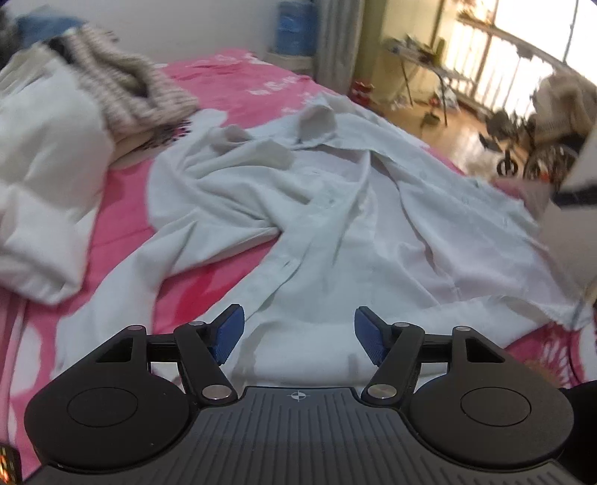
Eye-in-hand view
> Quick one: depth of point column 322, row 244, in centimetres?
Looks like 23.7 cm.
> distance from point column 135, row 446 to the bed at column 239, row 78, in centimetres?
About 64.7 cm apart.
> Find the real distance, not the image one, between point column 338, row 25 and point column 233, row 265. Answer in centimetres.
About 166.9 cm, straight-line.
> Give the depth of point column 255, row 313 relative to the camera. Answer in centimetres.
Its depth is about 19.3 cm.
> Estimate the distance from the camera to the bed at column 239, row 78. Answer in centimetres.
Close to 52.7 cm.
> Tell me the distance from the camera to point column 338, row 25. Answer in centimetres.
About 123.8 cm from the camera.
